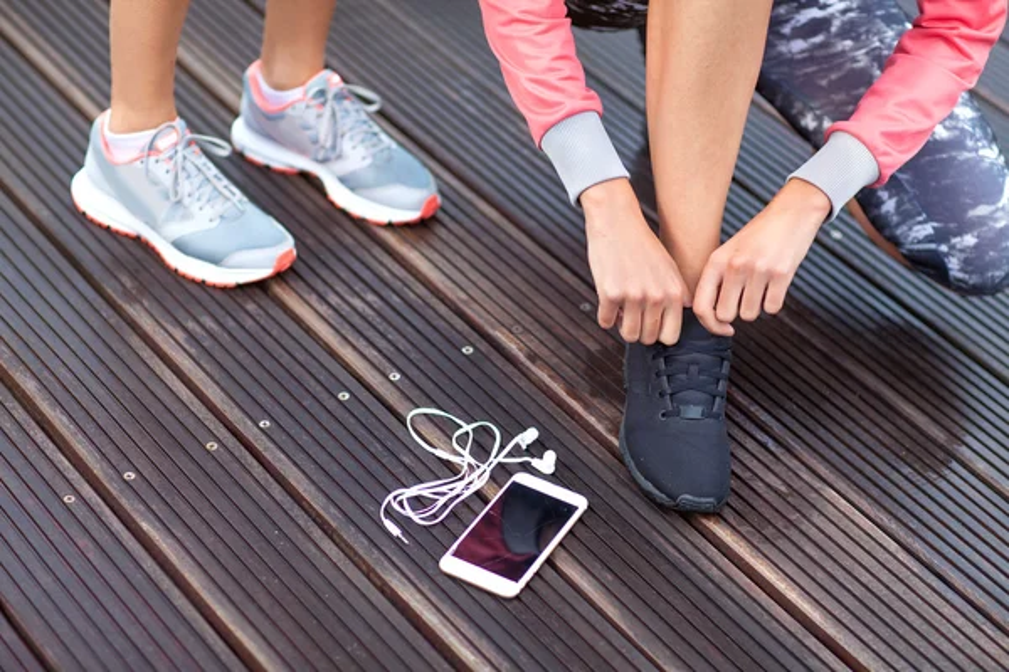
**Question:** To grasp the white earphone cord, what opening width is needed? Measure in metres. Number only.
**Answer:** 0.10

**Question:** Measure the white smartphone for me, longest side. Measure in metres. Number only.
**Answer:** 0.13

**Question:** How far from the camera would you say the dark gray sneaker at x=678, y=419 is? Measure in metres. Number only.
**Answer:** 1.96

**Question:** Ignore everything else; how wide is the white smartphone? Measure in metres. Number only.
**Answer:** 0.08

